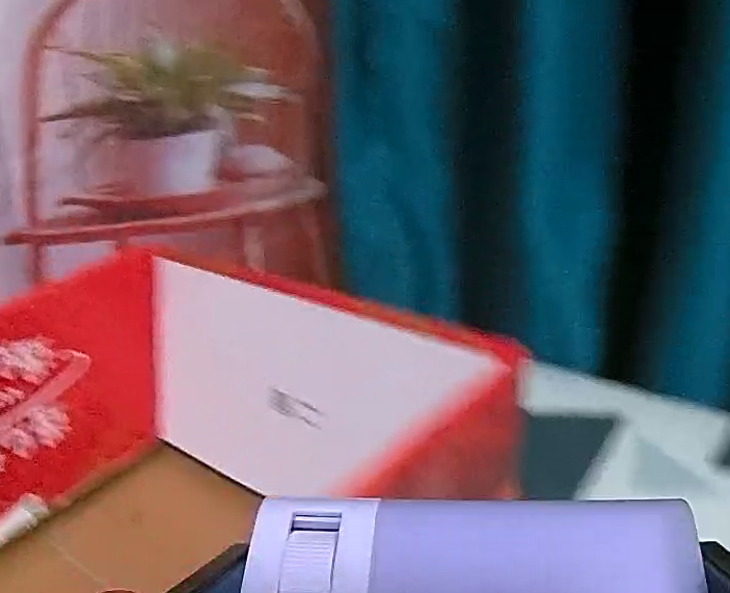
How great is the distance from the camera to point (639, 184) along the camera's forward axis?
0.528 m

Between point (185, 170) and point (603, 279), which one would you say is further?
point (185, 170)

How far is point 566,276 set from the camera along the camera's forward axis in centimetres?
54.3

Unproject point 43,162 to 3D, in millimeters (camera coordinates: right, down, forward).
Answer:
(-449, -191, 1006)

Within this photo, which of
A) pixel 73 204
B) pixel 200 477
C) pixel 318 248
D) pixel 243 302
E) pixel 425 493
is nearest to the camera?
pixel 425 493

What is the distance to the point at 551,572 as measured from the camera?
0.113 metres

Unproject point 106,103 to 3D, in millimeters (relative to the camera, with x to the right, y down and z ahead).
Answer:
(-362, -270, 1017)

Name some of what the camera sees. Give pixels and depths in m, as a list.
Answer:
- teal curtain [616,11]: 0.470 m
- lilac oblong case [503,589]: 0.112 m

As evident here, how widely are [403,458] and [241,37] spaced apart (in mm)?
948

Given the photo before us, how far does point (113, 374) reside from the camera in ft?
1.370

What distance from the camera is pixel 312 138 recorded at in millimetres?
1163

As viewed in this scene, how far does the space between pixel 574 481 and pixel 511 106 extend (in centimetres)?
24.7

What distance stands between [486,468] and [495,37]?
31.3 cm

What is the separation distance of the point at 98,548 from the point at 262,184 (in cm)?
83.2

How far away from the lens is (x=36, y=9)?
93.1 cm

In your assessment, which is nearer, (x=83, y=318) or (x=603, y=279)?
(x=83, y=318)

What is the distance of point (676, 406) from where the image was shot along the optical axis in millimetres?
499

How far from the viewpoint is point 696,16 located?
471mm
